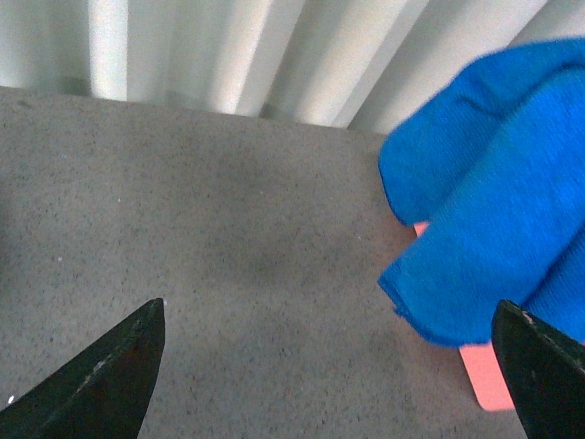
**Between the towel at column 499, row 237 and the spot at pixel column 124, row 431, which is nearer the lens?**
spot at pixel column 124, row 431

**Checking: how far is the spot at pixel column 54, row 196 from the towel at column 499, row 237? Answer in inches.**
16.2

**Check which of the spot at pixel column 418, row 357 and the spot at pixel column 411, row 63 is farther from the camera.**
spot at pixel column 411, row 63

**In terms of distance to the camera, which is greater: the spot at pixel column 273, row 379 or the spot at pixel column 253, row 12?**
spot at pixel column 253, row 12

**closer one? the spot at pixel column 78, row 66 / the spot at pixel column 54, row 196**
spot at pixel column 54, row 196

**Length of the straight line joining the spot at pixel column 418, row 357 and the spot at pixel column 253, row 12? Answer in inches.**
17.4

